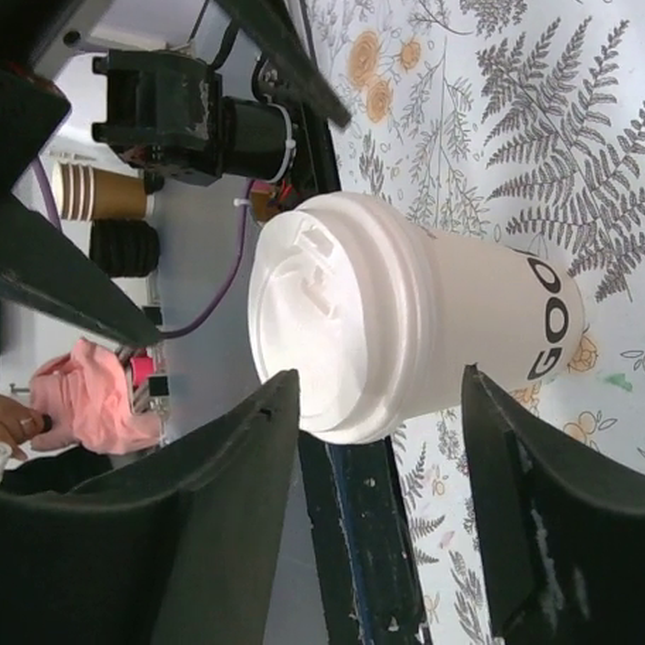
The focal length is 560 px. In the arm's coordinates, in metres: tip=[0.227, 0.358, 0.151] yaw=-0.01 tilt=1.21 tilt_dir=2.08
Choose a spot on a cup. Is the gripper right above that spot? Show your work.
Cup: at (374, 304)
Spot straight below the gripper: (639, 373)
Error right in the image: about -0.016 m
Error up in the image: about 0.023 m
Image right, in the arm's axes = (cos(yaw), sin(yaw)) = (cos(-0.01), sin(-0.01)) = (1.000, -0.010)
Image up, in the arm's axes = (-sin(yaw), cos(yaw)) = (0.010, 1.000)
Move = error right * image right + error up * image up = -0.016 * (1.000, -0.010) + 0.023 * (0.010, 1.000) = (-0.016, 0.023) m
New position = tip + move = (0.227, 0.358) + (-0.016, 0.023) = (0.211, 0.381) m
Length of the move = sqrt((-0.016)^2 + 0.023^2) = 0.028 m
Lined up (within 0.02 m)? 0.028 >= 0.02, so no
